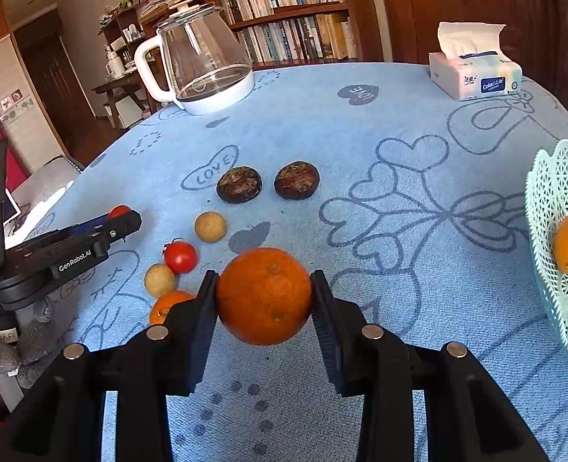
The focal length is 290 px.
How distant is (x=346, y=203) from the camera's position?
234 mm

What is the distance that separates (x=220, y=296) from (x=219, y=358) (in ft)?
0.271

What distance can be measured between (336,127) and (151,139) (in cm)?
30.6

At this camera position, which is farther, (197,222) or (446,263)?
(197,222)

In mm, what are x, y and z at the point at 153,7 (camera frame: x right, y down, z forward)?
(-844, -1472, 1321)

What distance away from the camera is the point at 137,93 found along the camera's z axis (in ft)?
8.870

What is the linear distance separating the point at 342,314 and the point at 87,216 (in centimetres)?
36.7

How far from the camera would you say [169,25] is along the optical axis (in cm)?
35.2

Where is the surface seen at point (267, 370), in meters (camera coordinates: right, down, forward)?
(-0.009, 0.083, 0.157)

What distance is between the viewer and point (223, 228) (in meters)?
0.236

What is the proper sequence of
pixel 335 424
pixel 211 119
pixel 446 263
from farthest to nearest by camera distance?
1. pixel 211 119
2. pixel 446 263
3. pixel 335 424

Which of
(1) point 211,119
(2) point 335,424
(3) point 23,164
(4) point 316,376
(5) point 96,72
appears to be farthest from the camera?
(5) point 96,72

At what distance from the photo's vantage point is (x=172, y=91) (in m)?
0.466

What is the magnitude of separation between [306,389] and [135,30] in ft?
9.160

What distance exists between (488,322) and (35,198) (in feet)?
6.945

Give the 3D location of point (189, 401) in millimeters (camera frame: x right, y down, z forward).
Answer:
(-55, 106, 147)

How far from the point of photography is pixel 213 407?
0.470ft

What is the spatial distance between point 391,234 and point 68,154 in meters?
4.051

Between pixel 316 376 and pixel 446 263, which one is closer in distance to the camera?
pixel 316 376

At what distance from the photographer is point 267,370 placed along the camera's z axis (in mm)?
157

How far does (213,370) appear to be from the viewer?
0.162 metres

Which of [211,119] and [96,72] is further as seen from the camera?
[96,72]

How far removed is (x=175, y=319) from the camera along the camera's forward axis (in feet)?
0.286
